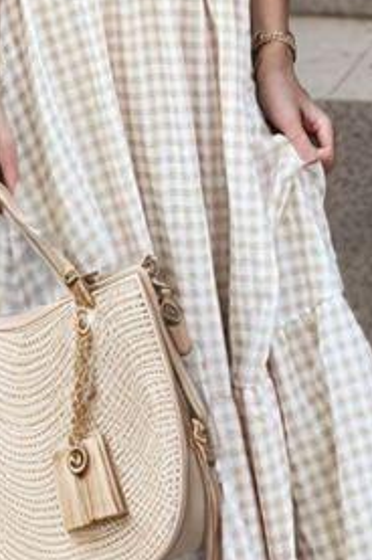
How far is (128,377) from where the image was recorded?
451 cm

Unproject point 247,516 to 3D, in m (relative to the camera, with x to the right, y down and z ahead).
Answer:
(0.08, 0.32, 4.80)

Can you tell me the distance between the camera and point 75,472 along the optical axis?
4528mm

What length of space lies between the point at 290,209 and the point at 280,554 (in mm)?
466

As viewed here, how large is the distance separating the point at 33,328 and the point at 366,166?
148cm

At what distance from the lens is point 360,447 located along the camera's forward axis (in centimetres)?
480

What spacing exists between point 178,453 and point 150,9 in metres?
0.67

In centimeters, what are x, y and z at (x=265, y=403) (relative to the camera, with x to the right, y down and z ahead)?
(11, 17, 481)

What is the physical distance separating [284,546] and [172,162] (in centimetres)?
54

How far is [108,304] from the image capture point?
451 centimetres

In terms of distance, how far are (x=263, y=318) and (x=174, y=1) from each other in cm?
44

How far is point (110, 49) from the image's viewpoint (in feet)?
15.7

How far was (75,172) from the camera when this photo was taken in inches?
188

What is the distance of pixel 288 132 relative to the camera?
4.94 metres

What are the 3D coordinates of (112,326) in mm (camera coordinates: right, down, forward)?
(-93, 58, 4502)

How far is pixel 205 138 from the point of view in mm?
4833

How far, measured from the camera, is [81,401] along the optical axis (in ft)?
14.9

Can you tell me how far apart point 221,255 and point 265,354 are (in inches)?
6.2
